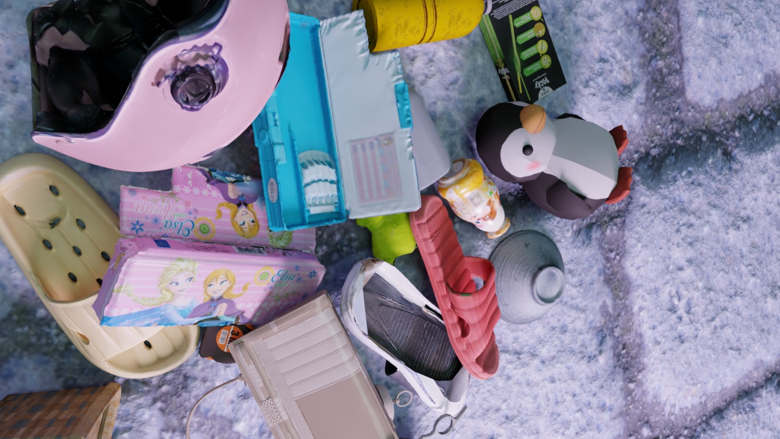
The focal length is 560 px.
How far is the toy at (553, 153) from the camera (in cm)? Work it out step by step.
Opposite edges: (476, 143), (631, 181)
Real size ~ 20.8 cm
Size in pixels = sqrt((631 - 476)**2 + (181 - 143)**2) = 160 px
Depth = focal length * real size / size in pixels = 560 * 20.8 / 160 = 72.8 cm
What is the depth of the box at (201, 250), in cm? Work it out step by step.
Opposite edges: (106, 272), (325, 272)
Real size ~ 21.8 cm
Size in pixels = 325 - 106 = 219 px
Depth = focal length * real size / size in pixels = 560 * 21.8 / 219 = 55.7 cm
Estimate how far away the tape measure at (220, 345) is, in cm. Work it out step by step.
Opposite edges: (201, 328), (254, 328)
Real size ~ 5.9 cm
Size in pixels = 254 - 201 = 53 px
Depth = focal length * real size / size in pixels = 560 * 5.9 / 53 = 62.3 cm
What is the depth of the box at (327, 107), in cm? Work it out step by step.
Opposite edges: (336, 16), (336, 223)
Real size ~ 22.3 cm
Size in pixels = 223 - 16 = 207 px
Depth = focal length * real size / size in pixels = 560 * 22.3 / 207 = 60.3 cm
